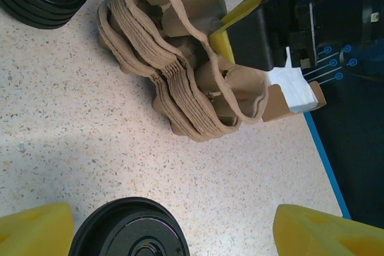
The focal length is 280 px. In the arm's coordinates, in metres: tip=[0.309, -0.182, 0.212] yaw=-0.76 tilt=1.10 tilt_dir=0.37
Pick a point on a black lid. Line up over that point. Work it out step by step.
Black lid: at (130, 246)
Spot straight below the gripper: (22, 238)
Offset right in the image ~ 0.033 m
Offset up in the image ~ -0.007 m
Image right, in the arm's axes = (cos(yaw), sin(yaw)) = (cos(-0.76), sin(-0.76)) = (0.725, -0.689)
Image up, in the arm's axes = (-sin(yaw), cos(yaw)) = (0.689, 0.725)
Move = offset right * image right + offset up * image up = 0.033 * (0.725, -0.689) + (-0.007) * (0.689, 0.725) = (0.019, -0.028) m
Target = tip + move = (0.309, -0.182) + (0.019, -0.028) = (0.328, -0.210) m
Length of the move = sqrt(0.019**2 + (-0.028)**2) = 0.034 m
Lined up before moving (within 0.02 m)? 0.034 >= 0.02, so no
